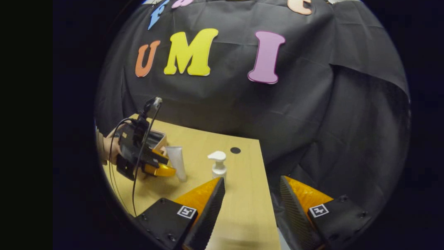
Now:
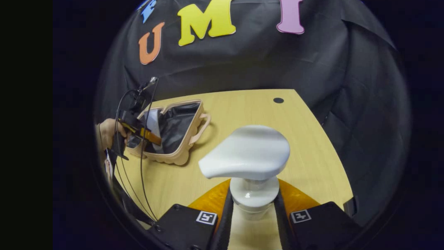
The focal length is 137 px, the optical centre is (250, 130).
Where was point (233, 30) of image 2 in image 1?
[207, 72]
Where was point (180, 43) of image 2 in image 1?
[165, 71]
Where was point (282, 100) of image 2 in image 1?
[239, 150]
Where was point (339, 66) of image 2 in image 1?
[313, 119]
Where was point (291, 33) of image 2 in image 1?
[262, 82]
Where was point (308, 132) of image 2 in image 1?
[248, 190]
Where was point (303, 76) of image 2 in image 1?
[270, 128]
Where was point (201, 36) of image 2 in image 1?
[181, 70]
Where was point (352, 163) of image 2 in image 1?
hidden
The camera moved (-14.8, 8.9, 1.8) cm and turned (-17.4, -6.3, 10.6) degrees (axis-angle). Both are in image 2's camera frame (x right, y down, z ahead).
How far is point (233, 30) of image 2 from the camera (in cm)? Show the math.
In image 1: (207, 72)
Lens distortion: too large to triangulate
Depth by eye ≈ 52.0 cm
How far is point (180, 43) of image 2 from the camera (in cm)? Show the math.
In image 1: (165, 71)
Lens distortion: too large to triangulate
Depth by eye ≈ 55.0 cm
